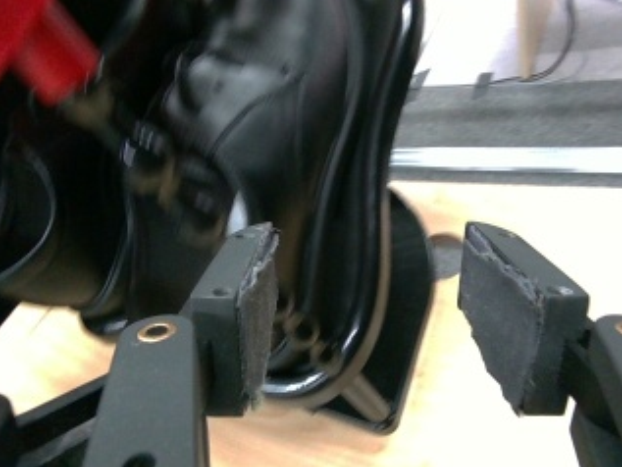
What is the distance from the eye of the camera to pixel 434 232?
15.31 inches

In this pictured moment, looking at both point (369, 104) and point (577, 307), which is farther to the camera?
point (369, 104)

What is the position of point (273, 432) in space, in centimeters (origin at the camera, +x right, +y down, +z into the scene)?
(-2.9, 15.8, 33.9)

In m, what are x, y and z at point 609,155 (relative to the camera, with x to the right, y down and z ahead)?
(0.821, -0.213, 1.121)

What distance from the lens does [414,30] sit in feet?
0.746

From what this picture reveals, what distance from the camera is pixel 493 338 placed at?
86 mm

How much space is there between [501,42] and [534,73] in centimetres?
25.7

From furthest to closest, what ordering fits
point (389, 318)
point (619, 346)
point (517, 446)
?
point (389, 318) > point (517, 446) > point (619, 346)

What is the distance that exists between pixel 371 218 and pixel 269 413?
0.207 m

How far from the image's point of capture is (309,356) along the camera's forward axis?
23.3 centimetres

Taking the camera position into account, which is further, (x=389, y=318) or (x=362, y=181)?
(x=389, y=318)

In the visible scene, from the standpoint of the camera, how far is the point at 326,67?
0.225m

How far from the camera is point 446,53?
172.2 centimetres

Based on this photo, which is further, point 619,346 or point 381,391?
point 381,391

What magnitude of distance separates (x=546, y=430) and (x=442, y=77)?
5.282 ft

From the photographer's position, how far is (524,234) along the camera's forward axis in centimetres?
34.9

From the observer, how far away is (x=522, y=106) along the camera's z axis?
1.368 m

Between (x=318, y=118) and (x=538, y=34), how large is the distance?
5.381 ft

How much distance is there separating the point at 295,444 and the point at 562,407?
0.950ft

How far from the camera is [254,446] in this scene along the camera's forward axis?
339 mm

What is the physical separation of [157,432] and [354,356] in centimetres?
19.0

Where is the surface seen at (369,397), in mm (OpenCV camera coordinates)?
(38, 105, 271)

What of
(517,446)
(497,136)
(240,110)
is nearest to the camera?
(240,110)
